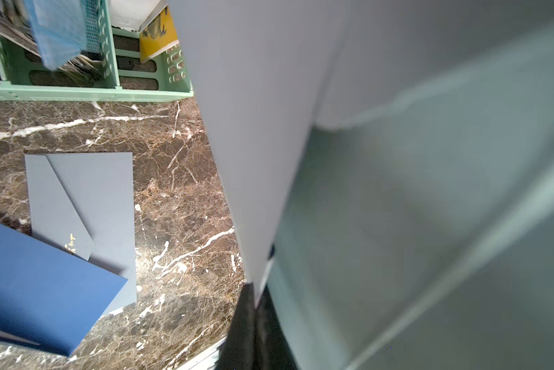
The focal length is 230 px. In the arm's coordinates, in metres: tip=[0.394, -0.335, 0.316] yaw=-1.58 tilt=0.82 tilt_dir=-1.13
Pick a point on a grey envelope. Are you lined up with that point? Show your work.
Grey envelope: pixel (96, 192)
Where the gripper would land, going straight down: (103, 181)
Offset right in the picture ≈ -0.009 m
Offset up in the picture ≈ -0.013 m
Picture right, in the arm's axes = (cos(yaw), sin(yaw)) = (cos(-1.58), sin(-1.58)) = (-0.009, -1.000)
Picture up, in the arm's axes = (-sin(yaw), cos(yaw)) = (1.000, -0.009)
Move = offset right · picture right + offset up · picture up = -0.009 · (-0.009, -1.000) + (-0.013) · (1.000, -0.009) = (-0.013, 0.009) m
Target = tip + move = (0.394, -0.335) + (-0.013, 0.009) = (0.381, -0.326) m
Distance to move = √((-0.013)² + 0.009²) = 0.016 m
Lined up (within 0.02 m)? 0.016 < 0.02, so yes
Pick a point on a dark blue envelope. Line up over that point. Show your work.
Dark blue envelope: pixel (8, 272)
Where the gripper would land, going straight down: (103, 181)
Offset right in the picture ≈ -0.099 m
Offset up in the picture ≈ -0.087 m
Picture right, in the arm's axes = (cos(yaw), sin(yaw)) = (cos(-1.58), sin(-1.58)) = (-0.009, -1.000)
Picture up, in the arm's axes = (-sin(yaw), cos(yaw)) = (1.000, -0.009)
Move = offset right · picture right + offset up · picture up = -0.099 · (-0.009, -1.000) + (-0.087) · (1.000, -0.009) = (-0.086, 0.100) m
Target = tip + move = (0.394, -0.335) + (-0.086, 0.100) = (0.308, -0.235) m
Distance to move = √((-0.086)² + 0.100²) = 0.132 m
Lined up before the move (within 0.02 m)? 0.132 ≥ 0.02, so no
